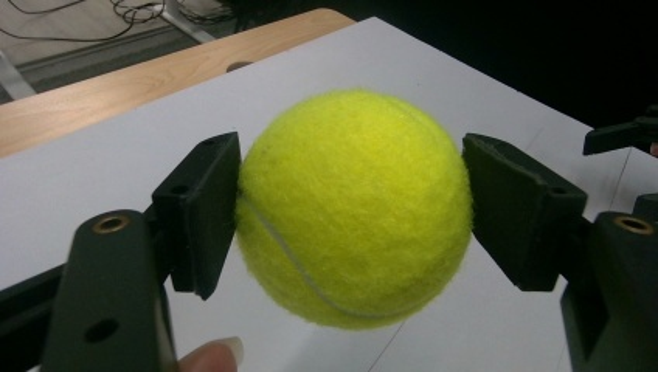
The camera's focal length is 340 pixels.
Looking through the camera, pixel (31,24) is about 1.532m away.
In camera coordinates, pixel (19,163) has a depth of 0.256m.
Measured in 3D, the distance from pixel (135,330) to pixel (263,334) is 0.164m.
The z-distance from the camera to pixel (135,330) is 0.050m.
